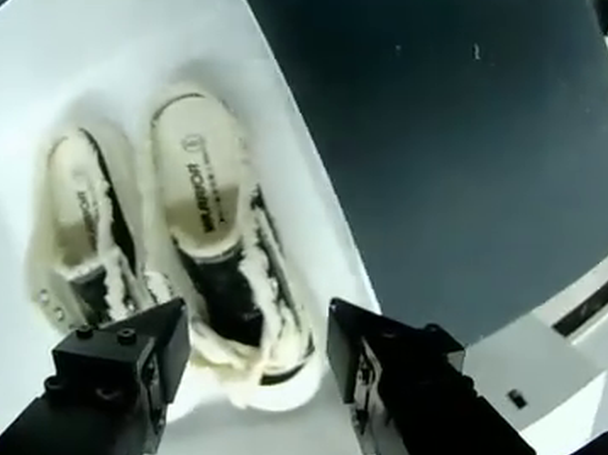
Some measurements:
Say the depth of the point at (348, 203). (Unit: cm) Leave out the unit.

28.0

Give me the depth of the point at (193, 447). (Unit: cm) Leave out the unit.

28.7

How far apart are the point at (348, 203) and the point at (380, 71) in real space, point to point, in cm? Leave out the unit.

10.8

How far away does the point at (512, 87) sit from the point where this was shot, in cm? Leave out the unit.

27.4

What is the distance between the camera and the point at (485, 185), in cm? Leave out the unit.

29.1

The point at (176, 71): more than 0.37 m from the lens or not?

no

